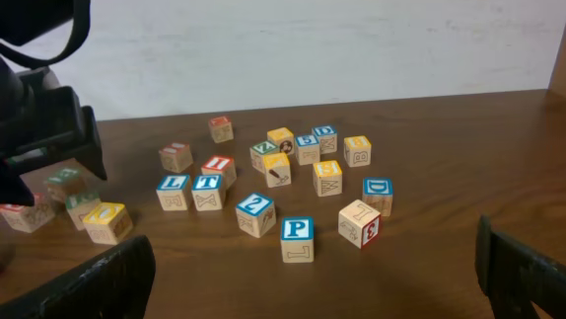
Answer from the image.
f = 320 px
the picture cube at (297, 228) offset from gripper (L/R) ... 1.5 cm left
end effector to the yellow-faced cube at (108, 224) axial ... 18.0 cm
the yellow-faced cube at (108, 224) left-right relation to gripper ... Left
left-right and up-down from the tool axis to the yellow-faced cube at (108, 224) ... 20.2 cm left, 12.8 cm down
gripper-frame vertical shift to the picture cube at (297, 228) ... 12.2 cm down
